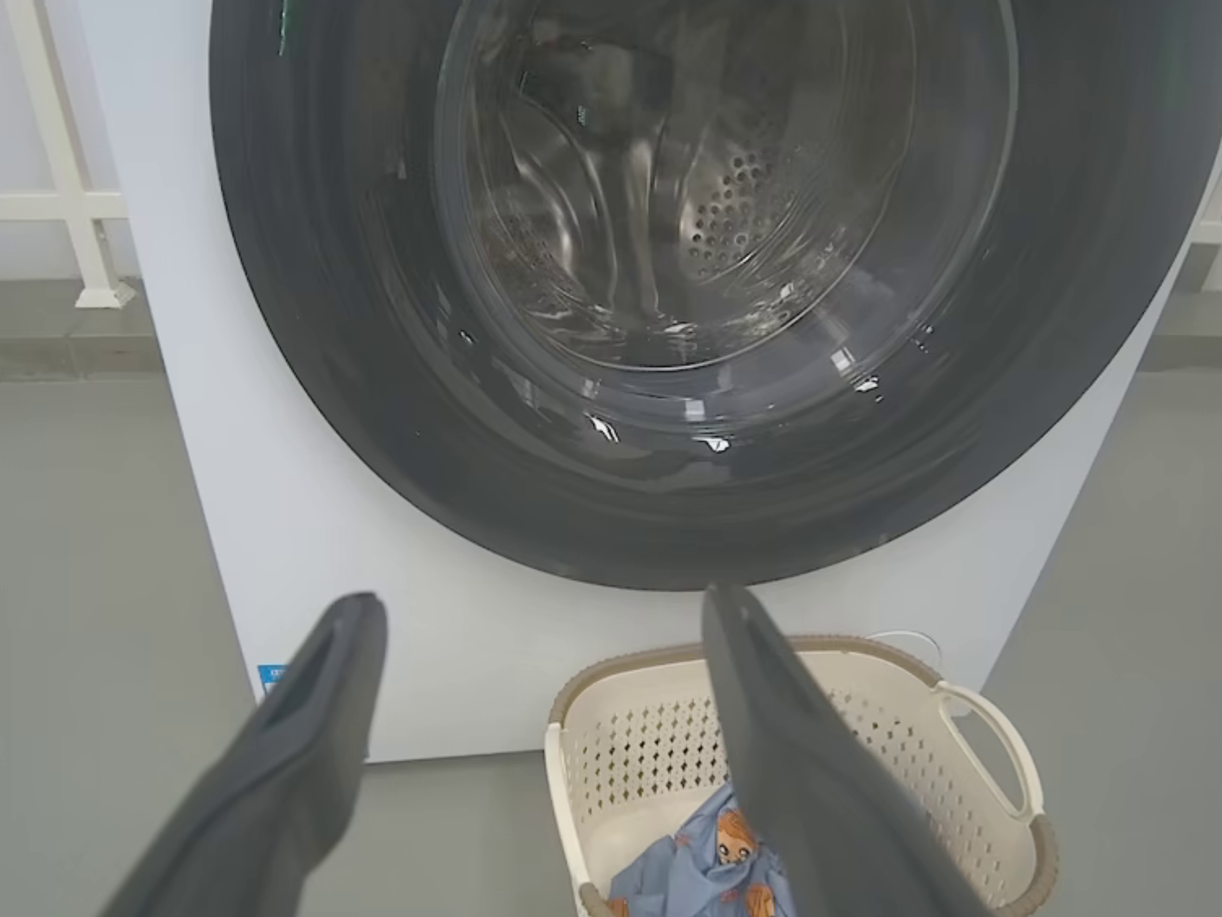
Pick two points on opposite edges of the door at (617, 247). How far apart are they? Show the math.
Actual span ≈ 46.7 cm
Edge pixels: (236, 247), (1180, 247)
Span in the image = 1180 - 236 = 944 px
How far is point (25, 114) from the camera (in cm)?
95.3
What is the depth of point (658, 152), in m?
0.443
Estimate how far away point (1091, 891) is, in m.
0.561
